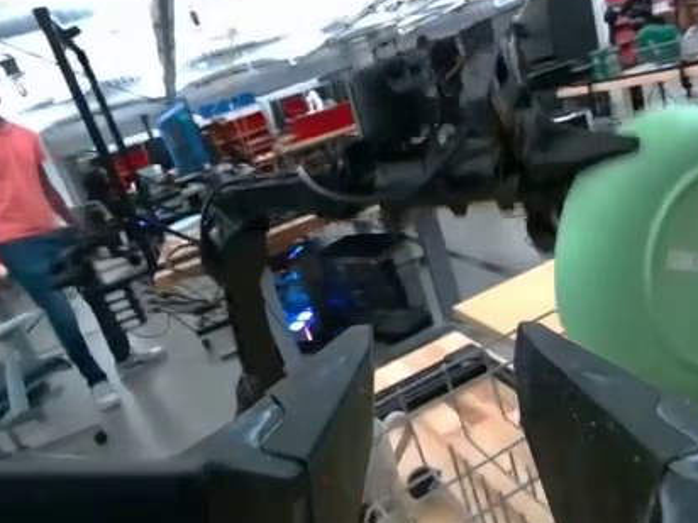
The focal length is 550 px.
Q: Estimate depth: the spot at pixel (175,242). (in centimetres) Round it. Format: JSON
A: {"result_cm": 259}
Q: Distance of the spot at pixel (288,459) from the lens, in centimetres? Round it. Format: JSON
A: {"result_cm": 6}
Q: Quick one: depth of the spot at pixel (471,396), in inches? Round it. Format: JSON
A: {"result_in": 35}
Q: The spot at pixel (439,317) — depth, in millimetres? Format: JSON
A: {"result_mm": 3063}
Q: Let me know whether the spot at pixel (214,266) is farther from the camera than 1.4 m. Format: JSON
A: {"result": false}
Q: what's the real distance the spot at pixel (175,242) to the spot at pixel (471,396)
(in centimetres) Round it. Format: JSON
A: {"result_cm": 200}
